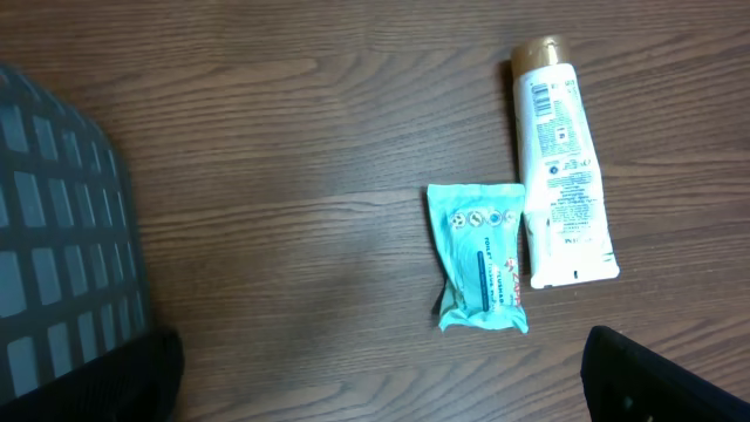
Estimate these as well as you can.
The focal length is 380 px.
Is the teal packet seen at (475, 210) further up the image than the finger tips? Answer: yes
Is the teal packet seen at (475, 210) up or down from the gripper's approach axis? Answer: down
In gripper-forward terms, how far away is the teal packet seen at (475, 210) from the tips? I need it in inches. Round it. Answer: 9 in
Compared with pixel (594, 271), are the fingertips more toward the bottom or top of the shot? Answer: bottom
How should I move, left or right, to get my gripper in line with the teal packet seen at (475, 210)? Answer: right
